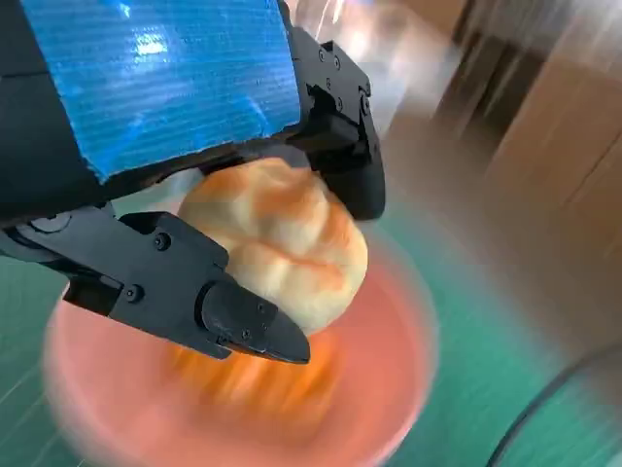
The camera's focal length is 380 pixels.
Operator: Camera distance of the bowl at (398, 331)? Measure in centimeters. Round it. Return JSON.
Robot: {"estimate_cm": 23}
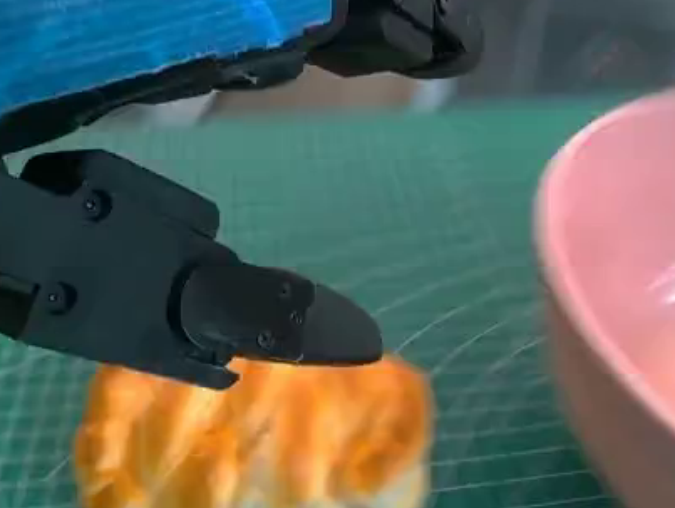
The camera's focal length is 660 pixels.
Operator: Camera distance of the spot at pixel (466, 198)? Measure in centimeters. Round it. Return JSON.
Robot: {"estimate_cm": 36}
